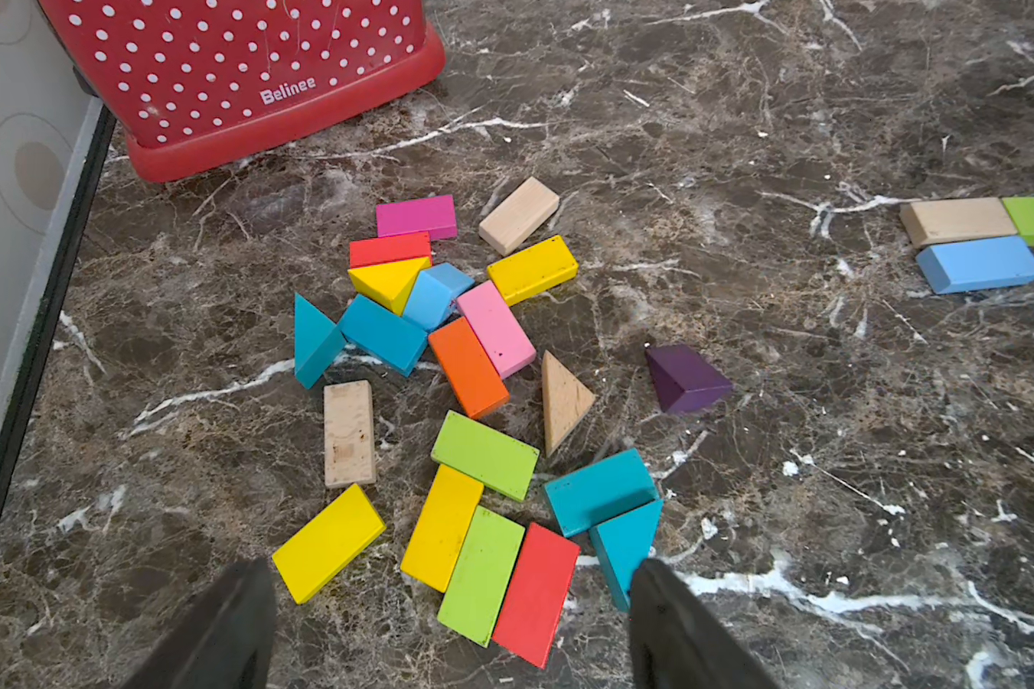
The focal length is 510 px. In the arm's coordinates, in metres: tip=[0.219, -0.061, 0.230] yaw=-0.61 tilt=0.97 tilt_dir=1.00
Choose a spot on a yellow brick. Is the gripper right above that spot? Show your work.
Yellow brick: at (346, 528)
Where the gripper would land: (467, 590)
Error right in the picture: about -0.070 m
Error up in the picture: about 0.030 m
Picture right, in the arm's axes = (cos(yaw), sin(yaw)) = (cos(-0.61), sin(-0.61)) = (0.820, -0.573)
Picture up, in the arm's axes = (-sin(yaw), cos(yaw)) = (0.573, 0.820)
Move = error right * picture right + error up * picture up = -0.070 * (0.820, -0.573) + 0.030 * (0.573, 0.820) = (-0.040, 0.065) m
New position = tip + move = (0.219, -0.061) + (-0.040, 0.065) = (0.179, 0.004) m
Length of the move = sqrt((-0.040)^2 + 0.065^2) = 0.076 m
Lined up (within 0.02 m)? 0.076 >= 0.02, so no
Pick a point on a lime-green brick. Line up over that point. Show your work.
Lime-green brick: at (494, 537)
Where the gripper would land: (467, 590)
Error right in the picture: about 0.016 m
Error up in the picture: about 0.024 m
Picture right, in the arm's axes = (cos(yaw), sin(yaw)) = (cos(-0.61), sin(-0.61)) = (0.820, -0.573)
Picture up, in the arm's axes = (-sin(yaw), cos(yaw)) = (0.573, 0.820)
Move = error right * picture right + error up * picture up = 0.016 * (0.820, -0.573) + 0.024 * (0.573, 0.820) = (0.027, 0.011) m
New position = tip + move = (0.219, -0.061) + (0.027, 0.011) = (0.246, -0.050) m
Length of the move = sqrt(0.027^2 + 0.011^2) = 0.029 m
Already lined up (within 0.02 m)? 0.029 >= 0.02, so no
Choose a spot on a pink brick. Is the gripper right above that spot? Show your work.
Pink brick: at (484, 307)
Where the gripper would land: (467, 590)
Error right in the picture: about 0.016 m
Error up in the picture: about 0.161 m
Picture right, in the arm's axes = (cos(yaw), sin(yaw)) = (cos(-0.61), sin(-0.61)) = (0.820, -0.573)
Picture up, in the arm's axes = (-sin(yaw), cos(yaw)) = (0.573, 0.820)
Move = error right * picture right + error up * picture up = 0.016 * (0.820, -0.573) + 0.161 * (0.573, 0.820) = (0.105, 0.123) m
New position = tip + move = (0.219, -0.061) + (0.105, 0.123) = (0.324, 0.062) m
Length of the move = sqrt(0.105^2 + 0.123^2) = 0.162 m
Lined up (within 0.02 m)? 0.162 >= 0.02, so no
